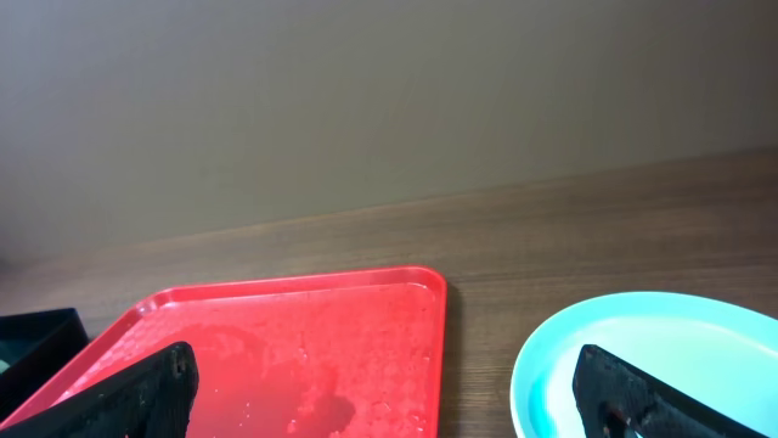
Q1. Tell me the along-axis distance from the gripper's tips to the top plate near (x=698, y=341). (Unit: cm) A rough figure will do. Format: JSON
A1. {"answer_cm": 15}

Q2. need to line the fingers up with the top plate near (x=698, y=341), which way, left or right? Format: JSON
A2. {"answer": "right"}

